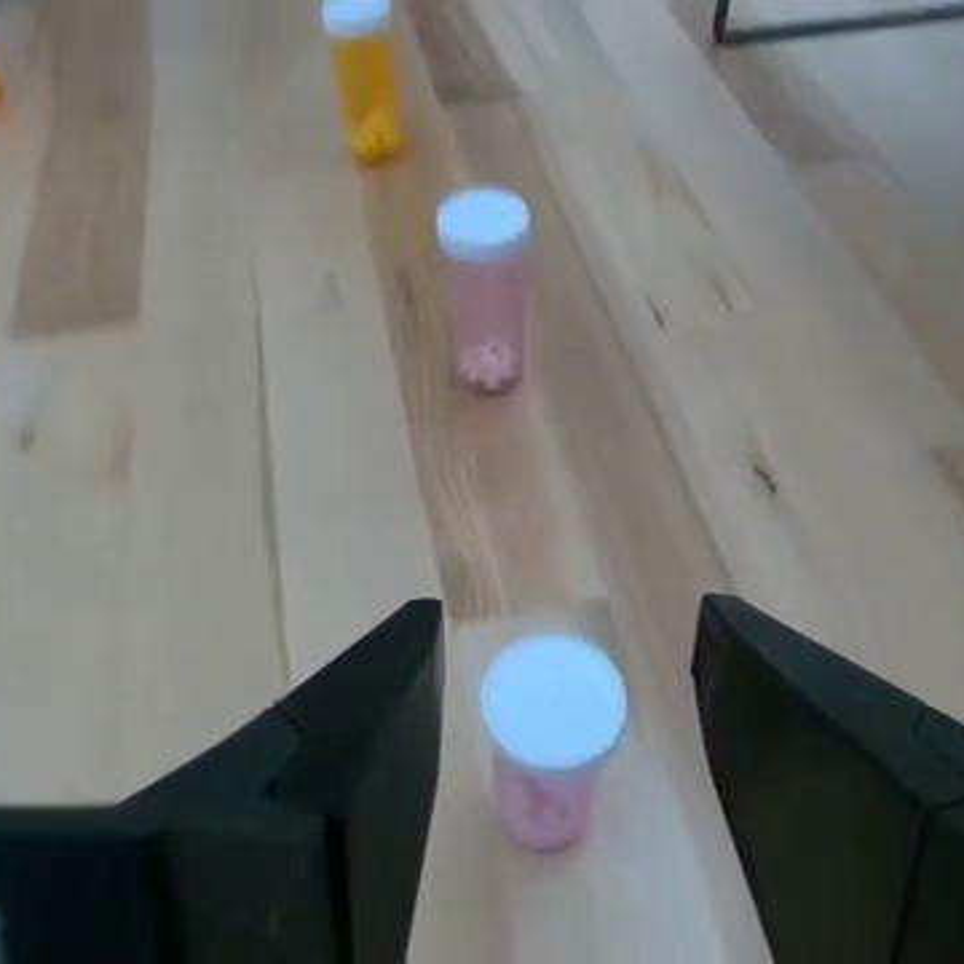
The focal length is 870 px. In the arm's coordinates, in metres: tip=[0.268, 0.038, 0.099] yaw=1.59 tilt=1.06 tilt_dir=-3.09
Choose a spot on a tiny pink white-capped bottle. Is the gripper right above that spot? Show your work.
Tiny pink white-capped bottle: pixel (547, 737)
Where the gripper would land: (569, 887)
Error right in the image ≈ -0.003 m
Error up in the image ≈ 0.010 m
Image right, in the arm's axes = (cos(yaw), sin(yaw)) = (cos(1.59), sin(1.59)) = (-0.019, 1.000)
Image up, in the arm's axes = (-sin(yaw), cos(yaw)) = (-1.000, -0.019)
Move = error right × image right + error up × image up = -0.003 × (-0.019, 1.000) + 0.010 × (-1.000, -0.019) = (-0.010, -0.003) m
Target = tip + move = (0.268, 0.038) + (-0.010, -0.003) = (0.258, 0.035) m
Distance to move = √((-0.010)² + (-0.003)²) = 0.010 m
Lined up (within 0.02 m)? 0.010 < 0.02, so yes
